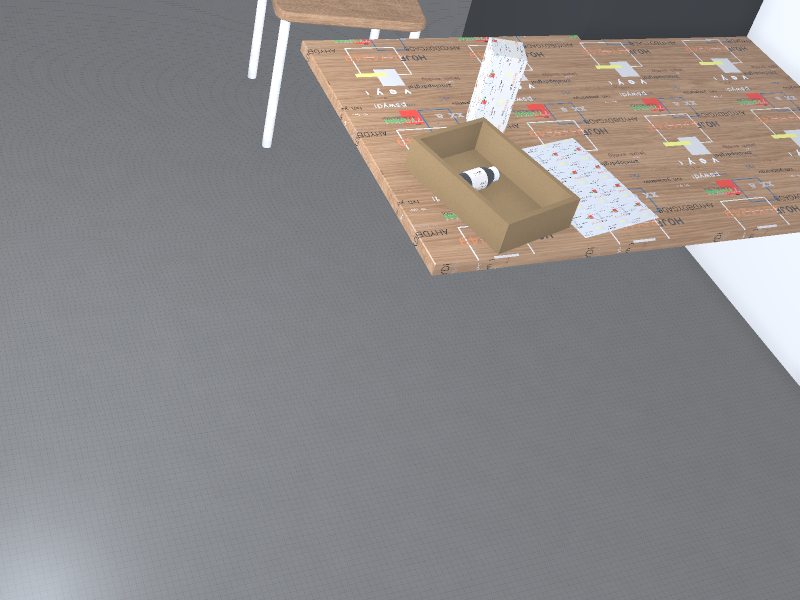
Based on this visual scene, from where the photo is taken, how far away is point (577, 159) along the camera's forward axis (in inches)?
96.60

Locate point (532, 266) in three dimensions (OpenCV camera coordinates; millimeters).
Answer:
(383, -97, 3214)

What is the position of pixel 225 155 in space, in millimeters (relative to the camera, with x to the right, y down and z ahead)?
(-518, -429, 3297)

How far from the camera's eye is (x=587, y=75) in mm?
2745

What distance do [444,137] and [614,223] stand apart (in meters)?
0.395

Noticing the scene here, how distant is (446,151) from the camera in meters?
2.334

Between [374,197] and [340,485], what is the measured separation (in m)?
1.085

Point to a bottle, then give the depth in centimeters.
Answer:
[481, 177], 225.1 centimeters

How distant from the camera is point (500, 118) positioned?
94.68 inches

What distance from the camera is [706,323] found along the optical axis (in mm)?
3189

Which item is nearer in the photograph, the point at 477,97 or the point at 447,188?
the point at 447,188

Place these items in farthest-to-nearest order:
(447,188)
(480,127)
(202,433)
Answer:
(202,433), (480,127), (447,188)

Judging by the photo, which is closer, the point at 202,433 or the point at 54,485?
the point at 54,485

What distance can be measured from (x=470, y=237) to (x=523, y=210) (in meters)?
0.162

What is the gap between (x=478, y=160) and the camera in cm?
236.4

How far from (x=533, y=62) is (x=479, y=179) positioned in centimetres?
61.9

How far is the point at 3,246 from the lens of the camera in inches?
111.11

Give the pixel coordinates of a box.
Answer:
(498, 82)

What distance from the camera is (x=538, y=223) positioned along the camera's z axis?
216.7 cm
